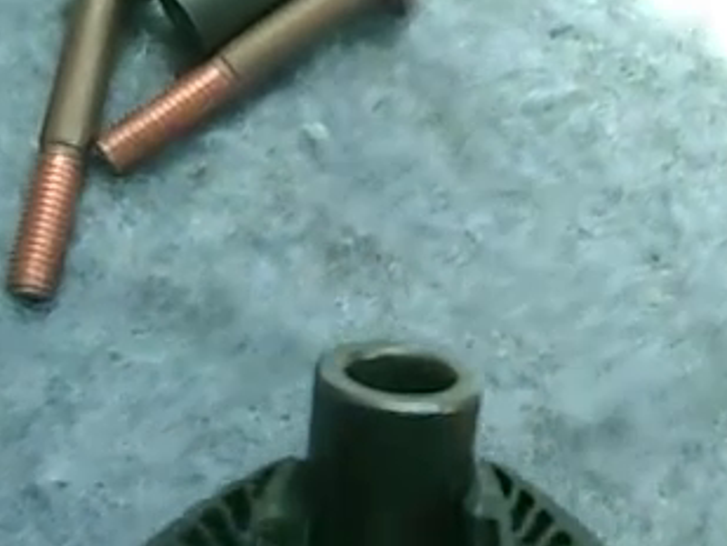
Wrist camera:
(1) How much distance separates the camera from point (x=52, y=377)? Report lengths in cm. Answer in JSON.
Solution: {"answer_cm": 20.3}
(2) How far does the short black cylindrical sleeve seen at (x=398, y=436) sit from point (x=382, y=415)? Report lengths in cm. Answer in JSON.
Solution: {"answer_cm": 0.3}
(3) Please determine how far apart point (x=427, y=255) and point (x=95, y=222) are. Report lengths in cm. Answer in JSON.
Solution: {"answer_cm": 6.5}
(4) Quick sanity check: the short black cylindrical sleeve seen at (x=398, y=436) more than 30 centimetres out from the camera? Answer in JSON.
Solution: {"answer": false}
